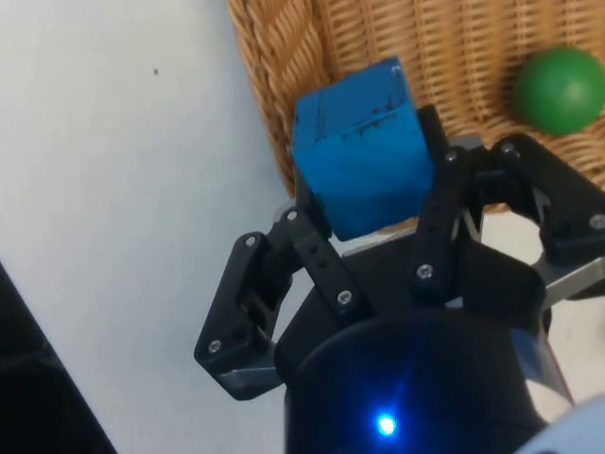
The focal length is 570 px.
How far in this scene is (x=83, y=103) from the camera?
35.6 centimetres

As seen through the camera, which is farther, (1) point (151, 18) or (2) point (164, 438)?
(2) point (164, 438)

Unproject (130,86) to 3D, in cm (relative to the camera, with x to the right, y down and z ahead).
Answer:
(-10.4, -9.0, 34.7)

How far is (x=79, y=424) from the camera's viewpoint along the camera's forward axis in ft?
5.480

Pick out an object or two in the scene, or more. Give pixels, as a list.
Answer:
- cube (364, 159)

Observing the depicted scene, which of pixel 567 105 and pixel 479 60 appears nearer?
pixel 567 105

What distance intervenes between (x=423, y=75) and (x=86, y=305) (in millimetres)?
305

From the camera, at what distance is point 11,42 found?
0.338 meters

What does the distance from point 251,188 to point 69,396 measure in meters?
1.560

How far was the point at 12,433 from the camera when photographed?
175.9 centimetres

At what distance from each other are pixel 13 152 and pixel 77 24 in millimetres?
104

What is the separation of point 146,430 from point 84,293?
0.160 metres

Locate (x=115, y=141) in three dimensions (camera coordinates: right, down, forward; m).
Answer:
(-0.120, -0.061, 0.368)

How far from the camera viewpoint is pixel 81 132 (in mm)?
367

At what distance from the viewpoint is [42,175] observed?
1.274ft

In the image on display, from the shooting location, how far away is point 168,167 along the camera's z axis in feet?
1.232

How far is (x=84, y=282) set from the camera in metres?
0.437

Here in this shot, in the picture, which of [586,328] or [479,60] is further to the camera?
[586,328]
